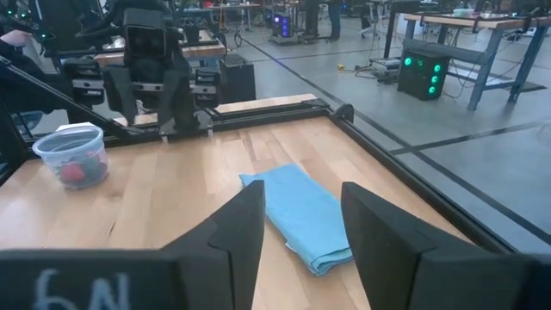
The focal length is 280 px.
depth reading for the surface at (272,276) ... 33 cm
shallower of the surface at (240,17) and the tupperware seen at (74,155) ... the tupperware seen at (74,155)
the surface at (266,108) camera distance ... 77 cm
the surface at (508,213) z-depth ... 153 cm
